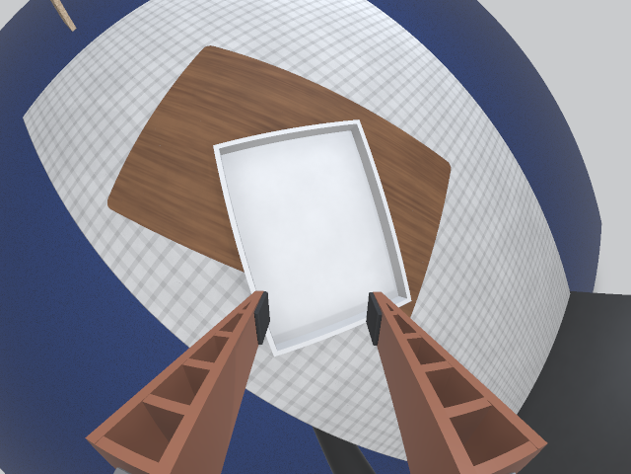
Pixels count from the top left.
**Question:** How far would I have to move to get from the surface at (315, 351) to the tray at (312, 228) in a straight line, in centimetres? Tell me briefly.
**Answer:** About 17.1 cm.

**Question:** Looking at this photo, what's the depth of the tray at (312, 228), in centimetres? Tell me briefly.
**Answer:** About 32.8 cm.

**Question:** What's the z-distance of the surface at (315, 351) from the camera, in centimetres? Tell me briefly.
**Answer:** Close to 32.3 cm.

